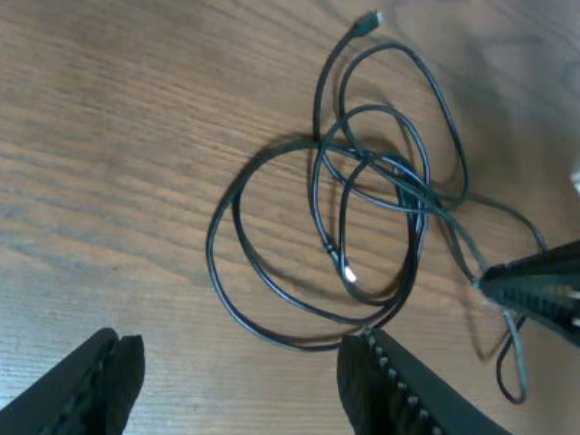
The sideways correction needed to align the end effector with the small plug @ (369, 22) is 10.5 centimeters right.
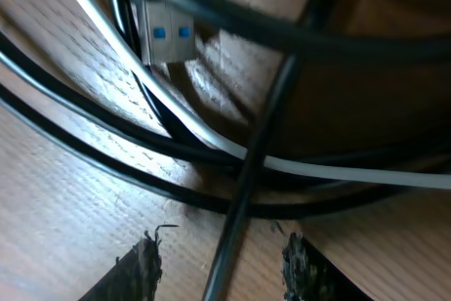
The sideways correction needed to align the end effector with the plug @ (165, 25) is 1.2 centimeters left.
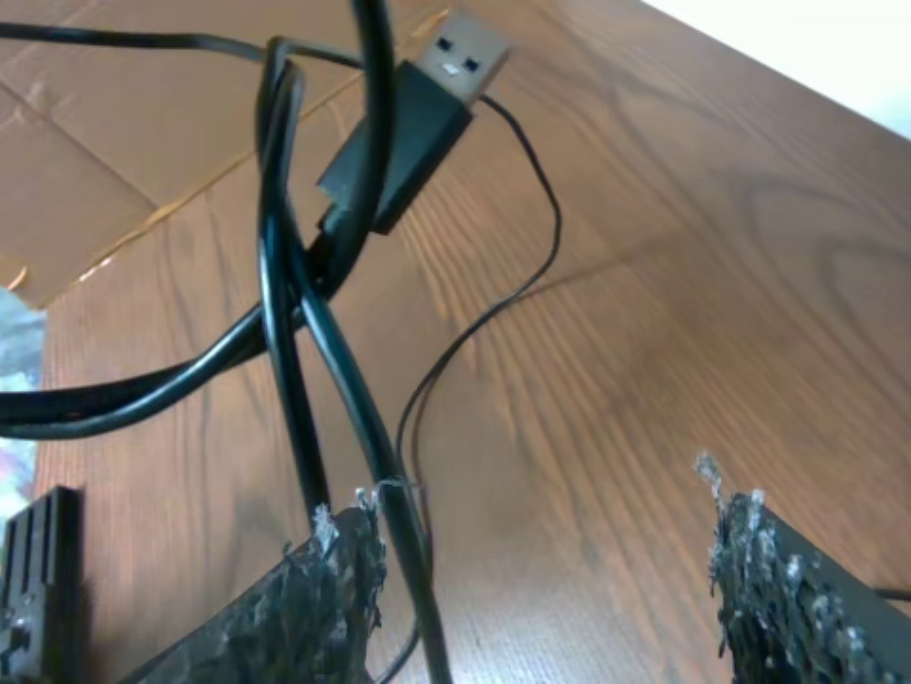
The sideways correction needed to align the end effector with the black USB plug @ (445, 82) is 1.5 centimeters left.
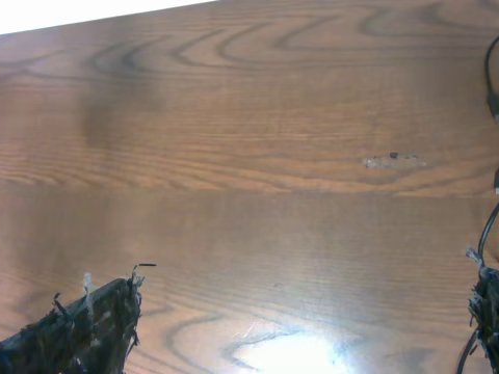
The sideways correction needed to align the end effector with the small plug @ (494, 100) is 25.1 centimeters right.
